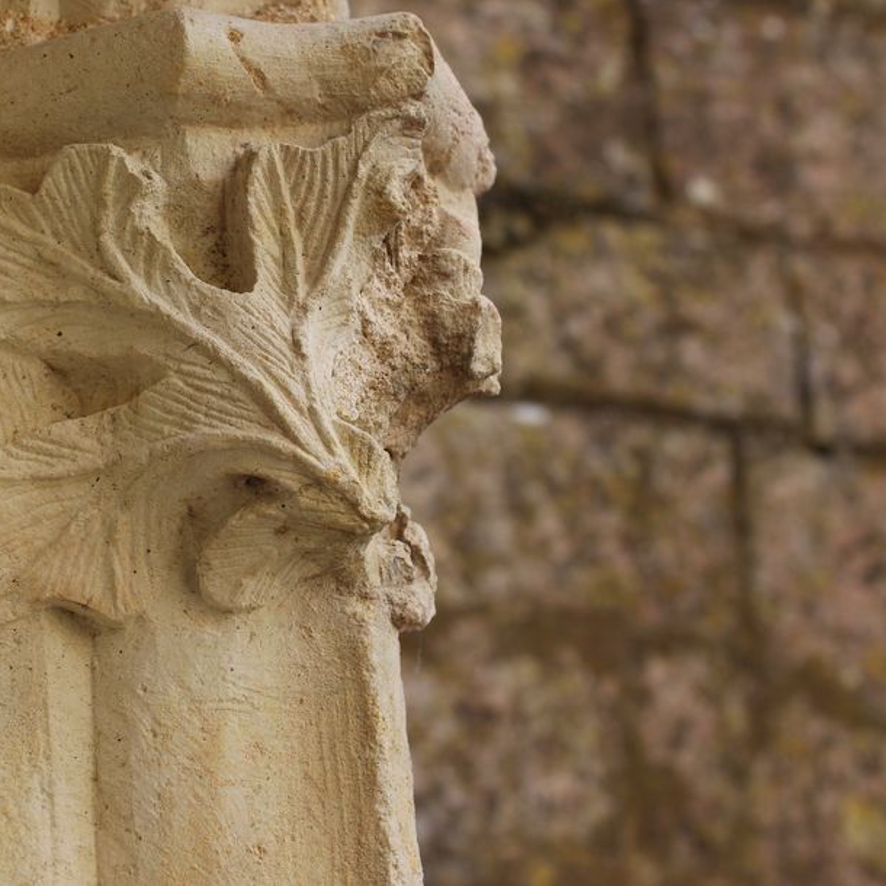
Prompt: If I drew a straight line from the carved leaf ornament at (x=190, y=379) to the carved stone capital at (x=217, y=308), how long would it be?
Response: 0.8 inches

Prompt: how far away is the carved leaf ornament at (x=190, y=379) from the camera in this shot
Response: 33.2 inches

